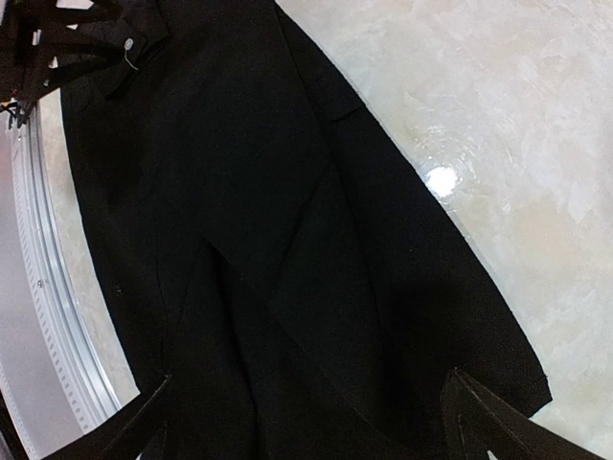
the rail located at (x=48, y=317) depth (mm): 312
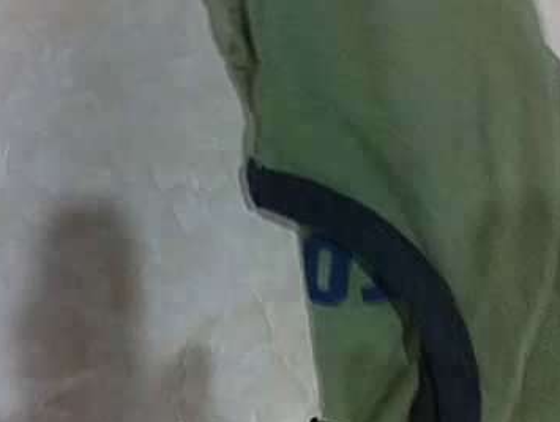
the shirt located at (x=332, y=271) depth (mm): 202
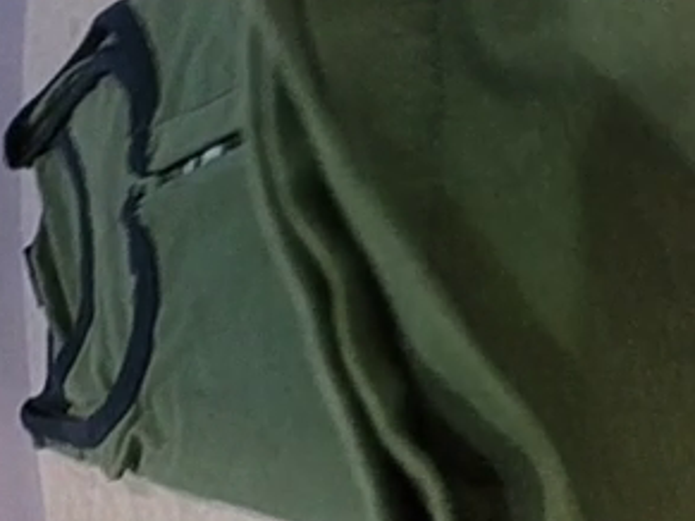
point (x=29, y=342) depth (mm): 620
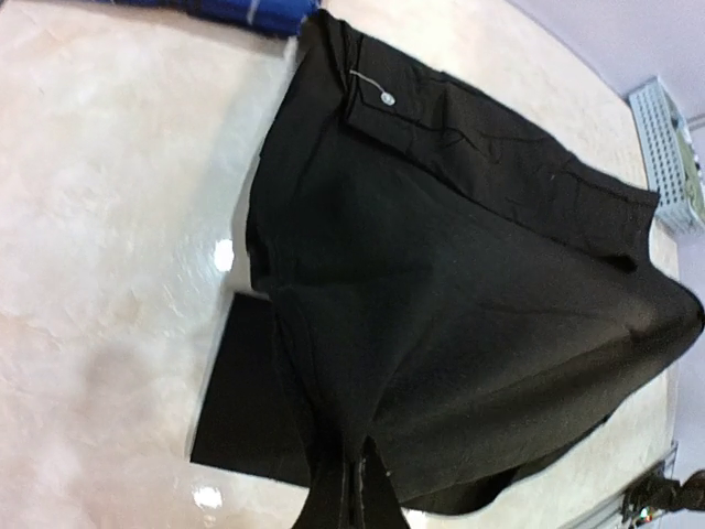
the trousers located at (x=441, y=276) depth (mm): 258
